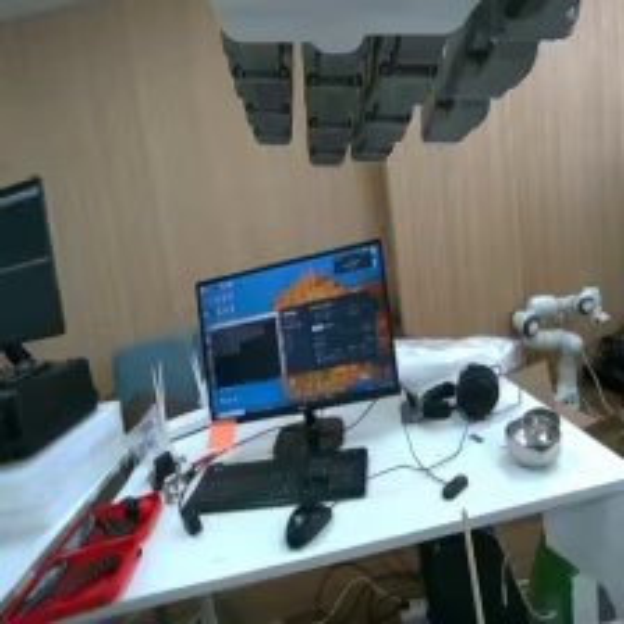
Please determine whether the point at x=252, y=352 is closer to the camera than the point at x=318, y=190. yes
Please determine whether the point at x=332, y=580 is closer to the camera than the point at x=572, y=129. yes
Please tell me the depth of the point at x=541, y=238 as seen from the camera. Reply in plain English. Looking through the camera, the point at x=541, y=238 is about 2.72 metres away.
